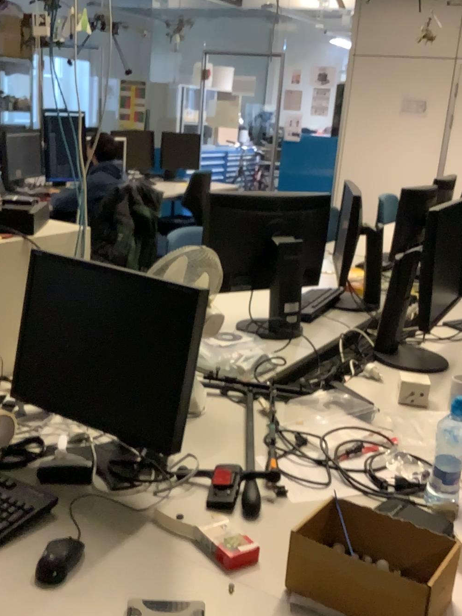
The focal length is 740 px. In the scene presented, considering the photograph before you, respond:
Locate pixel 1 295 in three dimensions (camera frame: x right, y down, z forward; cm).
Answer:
(-62, -3, 201)

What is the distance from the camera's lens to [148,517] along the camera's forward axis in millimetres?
1415

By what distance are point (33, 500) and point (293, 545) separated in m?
0.52

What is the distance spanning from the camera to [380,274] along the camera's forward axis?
3142 millimetres

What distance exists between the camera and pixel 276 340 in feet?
8.05

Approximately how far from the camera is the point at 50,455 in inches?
63.3

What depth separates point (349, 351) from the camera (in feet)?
8.31

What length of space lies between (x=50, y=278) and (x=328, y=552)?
82 cm

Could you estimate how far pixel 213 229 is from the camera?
260 cm

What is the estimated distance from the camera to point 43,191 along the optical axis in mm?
2202

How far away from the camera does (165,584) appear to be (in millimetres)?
1224

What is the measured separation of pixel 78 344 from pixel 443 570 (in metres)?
0.84

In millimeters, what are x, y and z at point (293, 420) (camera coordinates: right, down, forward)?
(161, 288, 1906)

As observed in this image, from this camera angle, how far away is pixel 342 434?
1862 mm

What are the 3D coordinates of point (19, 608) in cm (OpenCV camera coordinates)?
(-33, 46, 113)

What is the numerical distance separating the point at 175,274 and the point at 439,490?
76cm

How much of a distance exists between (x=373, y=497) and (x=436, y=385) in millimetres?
794
